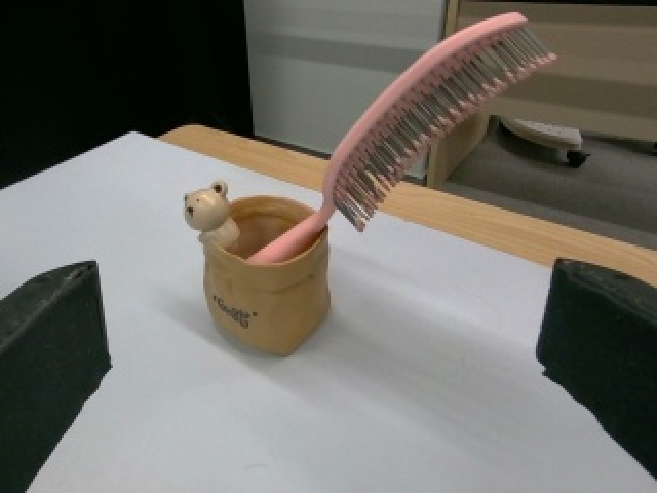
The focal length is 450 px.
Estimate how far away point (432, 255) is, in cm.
35.7
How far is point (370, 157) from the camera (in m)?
0.213
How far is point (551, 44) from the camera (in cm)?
114.7
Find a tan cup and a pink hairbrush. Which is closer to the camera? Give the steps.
Tan cup: at (269, 300), depth ~ 25.5 cm
Pink hairbrush: at (489, 56), depth ~ 18.2 cm
Depths: 18.2 < 25.5
Answer: pink hairbrush
